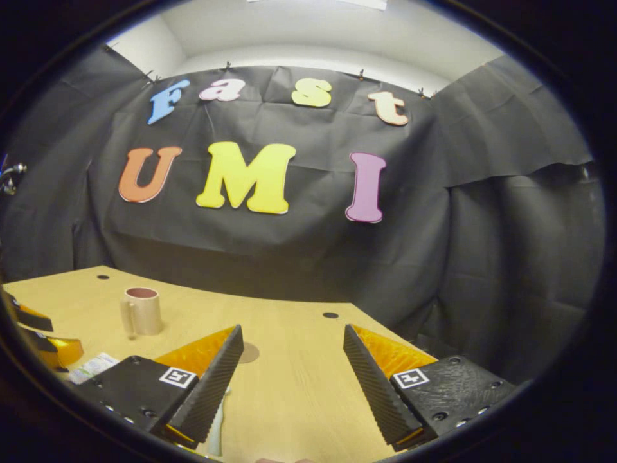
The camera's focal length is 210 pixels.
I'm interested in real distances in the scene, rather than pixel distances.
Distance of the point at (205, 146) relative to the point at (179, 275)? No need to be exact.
about 616 millimetres
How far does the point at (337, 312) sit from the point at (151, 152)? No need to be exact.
about 1115 millimetres
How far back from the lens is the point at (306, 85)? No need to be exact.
about 819 millimetres
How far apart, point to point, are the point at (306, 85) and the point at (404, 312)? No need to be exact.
about 1342 millimetres
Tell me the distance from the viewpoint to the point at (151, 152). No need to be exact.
about 679 millimetres
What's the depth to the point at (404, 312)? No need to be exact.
about 782 millimetres
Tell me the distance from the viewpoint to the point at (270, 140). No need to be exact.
about 763 millimetres
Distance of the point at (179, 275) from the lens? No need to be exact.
about 685 millimetres
